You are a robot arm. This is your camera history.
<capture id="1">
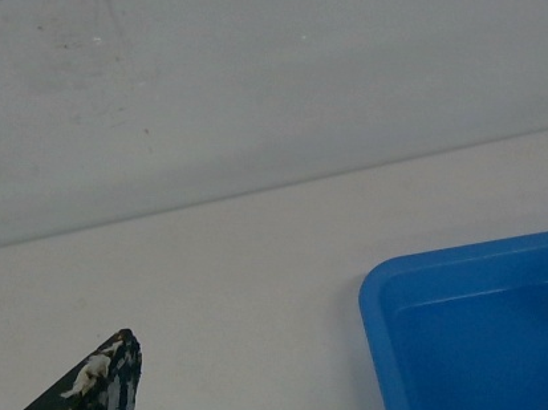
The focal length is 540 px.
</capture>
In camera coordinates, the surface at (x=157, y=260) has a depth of 43.1 cm.
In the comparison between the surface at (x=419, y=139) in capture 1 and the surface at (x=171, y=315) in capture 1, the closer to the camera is the surface at (x=171, y=315) in capture 1.
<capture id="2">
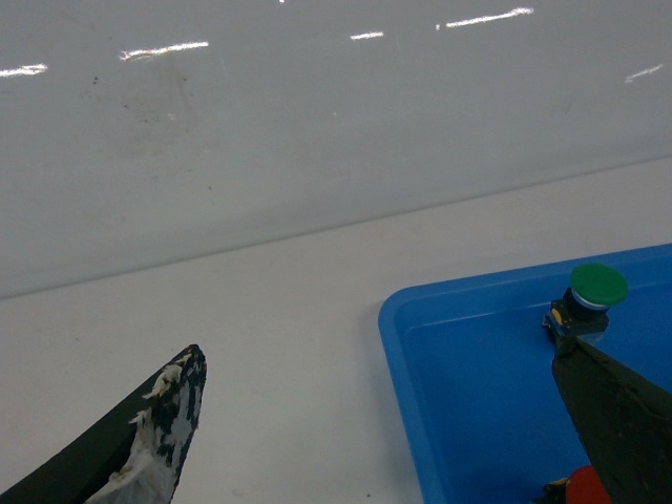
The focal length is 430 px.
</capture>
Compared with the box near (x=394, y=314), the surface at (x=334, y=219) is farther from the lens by 14.4 cm.
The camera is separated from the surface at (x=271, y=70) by 40.0 cm.
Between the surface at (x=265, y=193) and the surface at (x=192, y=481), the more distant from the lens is the surface at (x=265, y=193).
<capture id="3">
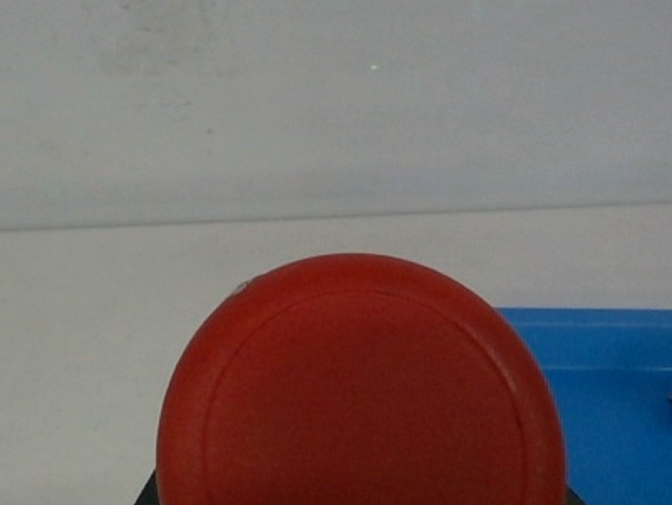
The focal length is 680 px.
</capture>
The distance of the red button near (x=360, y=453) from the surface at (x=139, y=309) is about 40.9 cm.
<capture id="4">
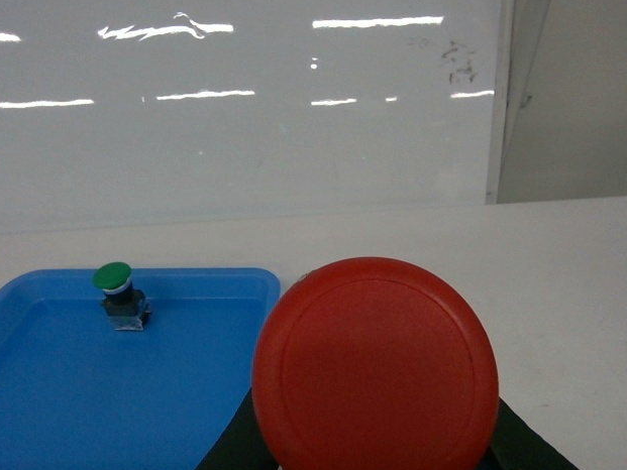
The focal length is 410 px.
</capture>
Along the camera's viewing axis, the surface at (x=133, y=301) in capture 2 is 42.0 cm out.
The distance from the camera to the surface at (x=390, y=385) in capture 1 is 29.6 cm.
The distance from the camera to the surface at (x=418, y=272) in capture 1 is 35.2 cm.
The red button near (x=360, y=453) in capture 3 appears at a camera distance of 6.3 cm.
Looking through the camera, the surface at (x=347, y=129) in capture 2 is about 44.4 cm away.
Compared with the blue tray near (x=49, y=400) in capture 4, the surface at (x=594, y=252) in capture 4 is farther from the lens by 15.2 cm.
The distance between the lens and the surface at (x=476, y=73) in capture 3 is 51.5 cm.
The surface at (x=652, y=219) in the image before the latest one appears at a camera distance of 54.6 cm.
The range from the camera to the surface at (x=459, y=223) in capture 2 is 46.7 cm.
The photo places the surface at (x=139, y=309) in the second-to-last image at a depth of 44.9 cm.
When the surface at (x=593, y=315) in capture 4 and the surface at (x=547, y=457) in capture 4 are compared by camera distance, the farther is the surface at (x=593, y=315) in capture 4.
